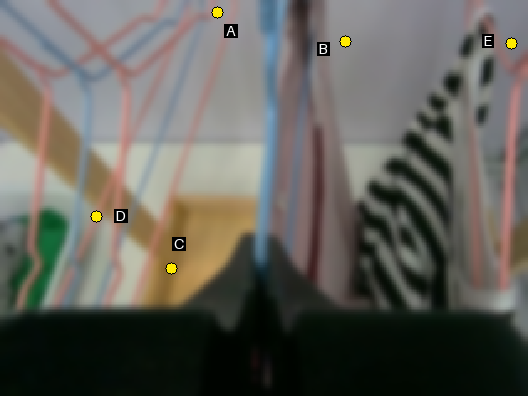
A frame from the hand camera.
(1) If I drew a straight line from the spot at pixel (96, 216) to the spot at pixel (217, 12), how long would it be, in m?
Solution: 0.335 meters.
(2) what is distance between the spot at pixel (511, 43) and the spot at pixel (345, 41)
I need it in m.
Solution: 0.239 meters.
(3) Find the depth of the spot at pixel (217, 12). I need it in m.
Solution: 0.542 meters.
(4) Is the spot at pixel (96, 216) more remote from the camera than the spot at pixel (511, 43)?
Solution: No.
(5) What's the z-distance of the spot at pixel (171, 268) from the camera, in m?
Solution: 0.677 meters.
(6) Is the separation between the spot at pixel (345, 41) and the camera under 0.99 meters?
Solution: Yes.
